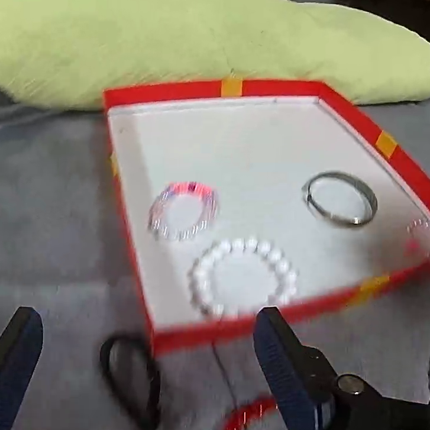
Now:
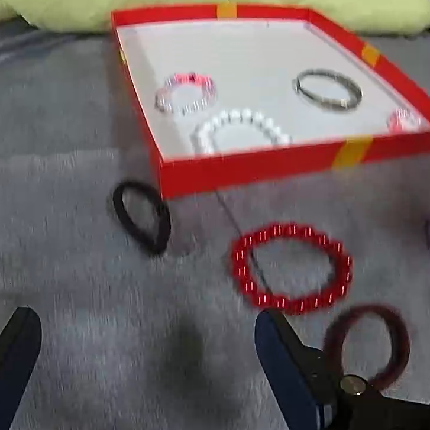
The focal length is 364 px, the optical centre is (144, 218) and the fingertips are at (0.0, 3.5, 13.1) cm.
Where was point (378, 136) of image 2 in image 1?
[394, 273]
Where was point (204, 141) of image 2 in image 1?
[203, 284]
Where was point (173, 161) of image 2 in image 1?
[168, 329]
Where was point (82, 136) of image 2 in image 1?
[68, 262]
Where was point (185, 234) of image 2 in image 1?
[175, 400]
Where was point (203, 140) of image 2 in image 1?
[201, 282]
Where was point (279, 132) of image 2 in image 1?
[286, 268]
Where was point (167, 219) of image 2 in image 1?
[157, 381]
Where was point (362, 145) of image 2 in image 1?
[377, 286]
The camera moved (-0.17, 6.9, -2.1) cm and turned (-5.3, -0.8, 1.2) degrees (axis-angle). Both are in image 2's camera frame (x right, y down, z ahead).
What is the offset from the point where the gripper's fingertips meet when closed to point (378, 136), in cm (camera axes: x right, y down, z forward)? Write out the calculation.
In image 1: (394, 273)
Lens distortion: too large to triangulate
Depth by eye ≈ 20.6 cm
Right of the camera ≈ 15.9 cm
Down from the camera ≈ -5.6 cm
Offset = (right, down, depth) − fingertips = (15.9, -5.6, 20.6) − (0.0, 3.5, 13.1) = (15.9, -9.1, 7.5) cm
Between the fingers? no
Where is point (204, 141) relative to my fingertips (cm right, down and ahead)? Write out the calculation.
In image 1: (203, 284)
Lens distortion: small
Corrected for the turn = (203, 284) rotated by (5.3, 0.8, -1.2) degrees = (208, 249)
Parallax in y = 249 − 141 = 108 px
Pixels from centre = 249 − 218 = 31 px
Depth = (focal length × move down − pixels from centre × move ahead) ÷ parallax = (364 × 6.9 − 31 × (-2.1)) ÷ 108 = (2511.6 − (-65.1)) ÷ 108 = 2576.7 ÷ 108 = 23.9 cm
Right of the camera ≈ 4.1 cm
Down from the camera ≈ -5.2 cm
Offset = (right, down, depth) − fingertips = (4.1, -5.2, 23.9) − (0.0, 3.5, 13.1) = (4.1, -8.7, 10.8) cm
Between the fingers? no
